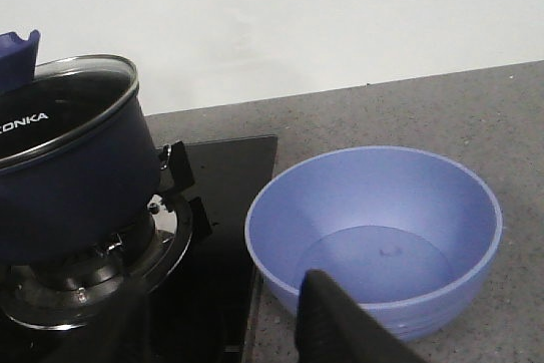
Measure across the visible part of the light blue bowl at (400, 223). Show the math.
Real size ≈ 14.4 cm
Edge pixels: (251, 207), (489, 263)
Size in pixels = √((489 − 251)² + (263 − 207)²) = 244 px
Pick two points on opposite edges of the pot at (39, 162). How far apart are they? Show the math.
Real size ≈ 16.7 cm
Edge pixels: (29, 261), (36, 31)
Size in pixels = √((36 − 29)² + (261 − 31)²) = 230 px
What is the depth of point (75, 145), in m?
0.31
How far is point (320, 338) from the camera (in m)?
0.10
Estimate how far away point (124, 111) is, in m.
0.34
